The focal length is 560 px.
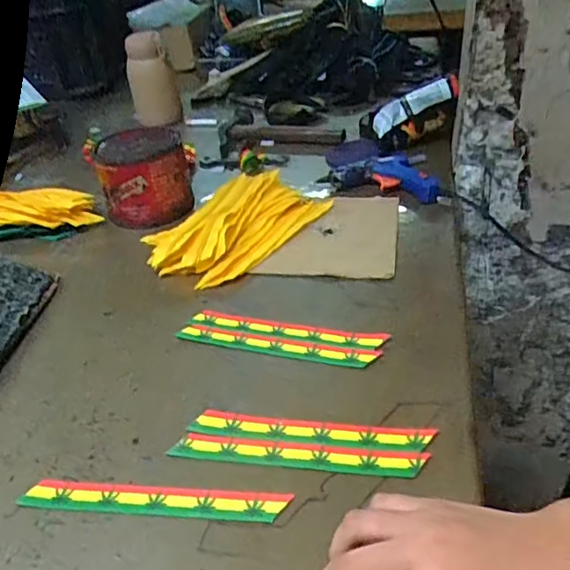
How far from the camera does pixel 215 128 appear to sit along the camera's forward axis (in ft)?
2.990

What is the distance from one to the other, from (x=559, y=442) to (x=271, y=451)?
2.019ft

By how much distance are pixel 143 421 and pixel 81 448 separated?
0.154 feet

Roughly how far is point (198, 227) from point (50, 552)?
34.5cm

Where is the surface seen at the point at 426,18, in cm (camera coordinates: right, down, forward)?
(31.9, -60.1, 127.0)

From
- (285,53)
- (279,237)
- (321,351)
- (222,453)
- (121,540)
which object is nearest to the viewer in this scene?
(121,540)

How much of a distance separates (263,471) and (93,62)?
77.6 cm

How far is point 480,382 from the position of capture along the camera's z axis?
0.791 meters

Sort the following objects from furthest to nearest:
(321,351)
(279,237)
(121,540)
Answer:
(279,237)
(321,351)
(121,540)

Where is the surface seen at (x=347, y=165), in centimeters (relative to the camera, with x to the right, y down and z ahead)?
(7.6, -14.7, 69.4)

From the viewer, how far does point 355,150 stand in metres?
0.766

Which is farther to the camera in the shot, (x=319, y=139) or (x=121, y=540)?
(x=319, y=139)

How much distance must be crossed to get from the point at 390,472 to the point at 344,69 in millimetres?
834

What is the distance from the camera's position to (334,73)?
102.5 cm

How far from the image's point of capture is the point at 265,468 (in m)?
0.382

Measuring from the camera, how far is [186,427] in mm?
414

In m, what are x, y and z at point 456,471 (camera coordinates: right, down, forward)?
(0.113, 0.123, 0.373)

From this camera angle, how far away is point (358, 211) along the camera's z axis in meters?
0.642

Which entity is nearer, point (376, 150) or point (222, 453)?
point (222, 453)

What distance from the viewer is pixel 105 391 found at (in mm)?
455

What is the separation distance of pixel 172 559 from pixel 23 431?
0.555 ft

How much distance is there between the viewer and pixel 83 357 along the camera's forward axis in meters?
0.501

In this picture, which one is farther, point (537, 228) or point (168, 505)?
point (537, 228)
